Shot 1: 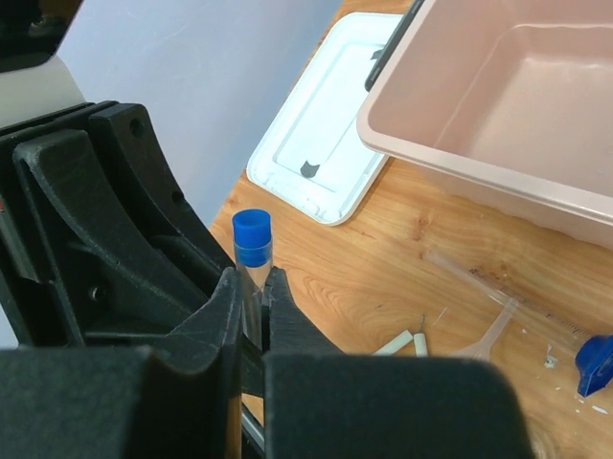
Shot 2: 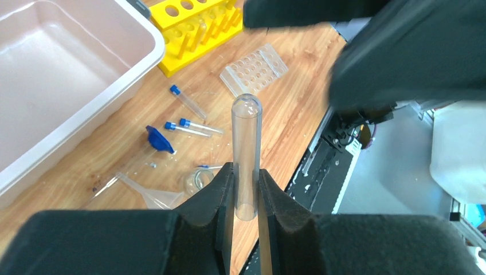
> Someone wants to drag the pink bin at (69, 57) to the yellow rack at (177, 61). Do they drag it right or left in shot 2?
right
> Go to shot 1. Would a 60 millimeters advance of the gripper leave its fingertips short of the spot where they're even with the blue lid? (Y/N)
N
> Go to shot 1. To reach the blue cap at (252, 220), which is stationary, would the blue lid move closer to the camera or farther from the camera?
closer
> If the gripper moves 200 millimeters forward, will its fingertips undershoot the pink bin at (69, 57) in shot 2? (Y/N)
Y
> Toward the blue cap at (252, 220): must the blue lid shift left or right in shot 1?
left
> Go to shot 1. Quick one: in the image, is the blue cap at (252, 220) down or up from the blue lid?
up
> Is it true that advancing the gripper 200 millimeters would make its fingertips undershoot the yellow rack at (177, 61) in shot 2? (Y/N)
Y
